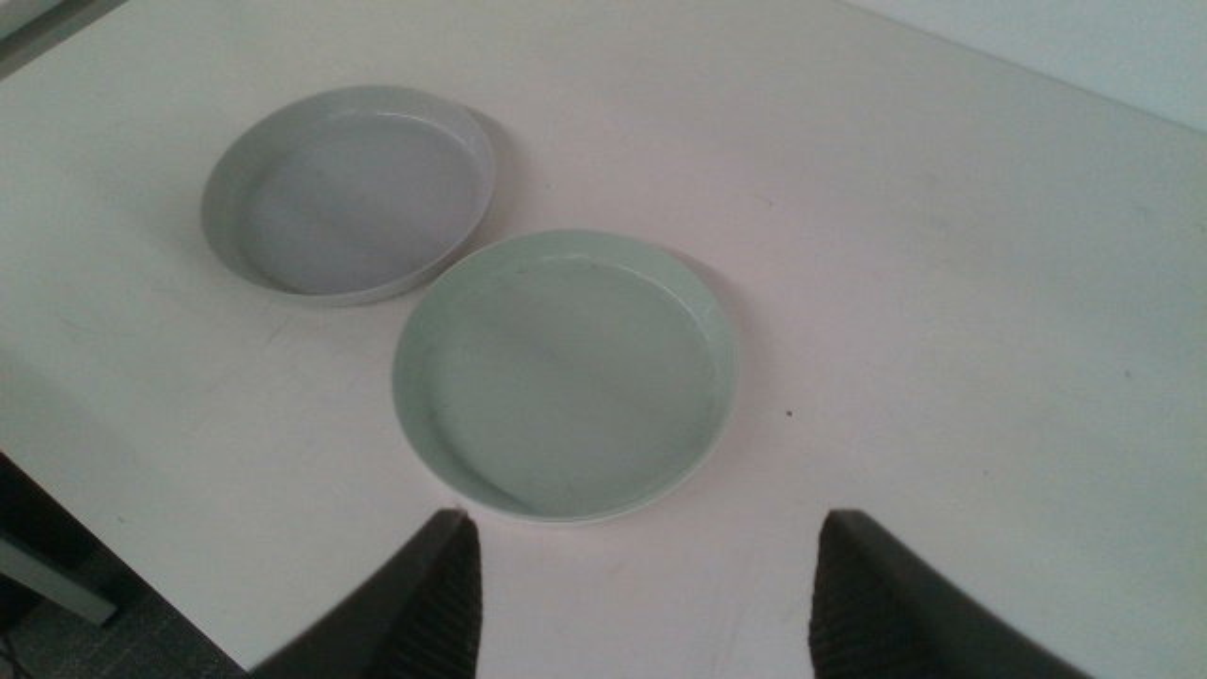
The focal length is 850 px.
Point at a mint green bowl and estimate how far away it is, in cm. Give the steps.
Position in the image: (568, 355)
Edges: (393, 376), (736, 376)
Size in the image = 736 - 393 = 343 px
True size ~ 18.2 cm
Depth = focal length * true size / size in the image = 850 * 18.2 / 343 = 45.1 cm
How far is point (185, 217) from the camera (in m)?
0.56
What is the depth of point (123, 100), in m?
0.63
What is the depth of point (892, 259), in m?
0.50
